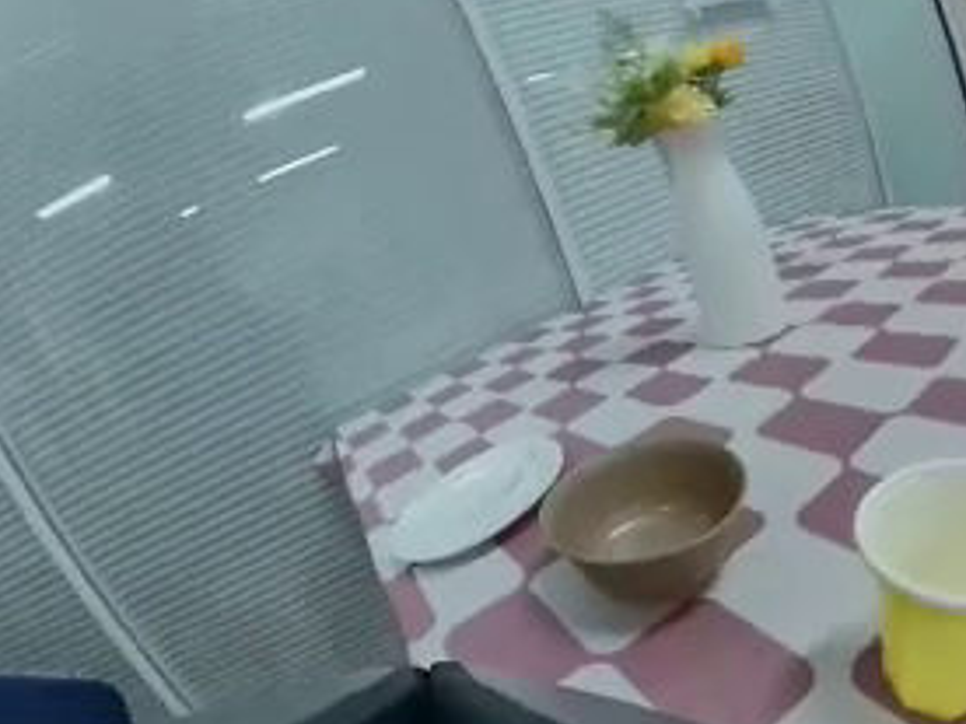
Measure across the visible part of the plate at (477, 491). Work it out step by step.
Real size ≈ 17.3 cm
Edges: (398, 556), (558, 449)
Size in the image = √((558 - 398)² + (556 - 449)²) = 192 px
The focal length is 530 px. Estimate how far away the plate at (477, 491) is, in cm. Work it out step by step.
Distance from the camera = focal length · real size / size in the image = 530 · 17.3 / 192 = 47.8 cm
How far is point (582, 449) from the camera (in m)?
0.472
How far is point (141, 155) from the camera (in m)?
0.807
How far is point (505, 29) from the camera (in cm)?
91.7
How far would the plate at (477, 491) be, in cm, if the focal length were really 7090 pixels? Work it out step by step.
Distance from the camera = focal length · real size / size in the image = 7090 · 17.3 / 192 = 638.8 cm
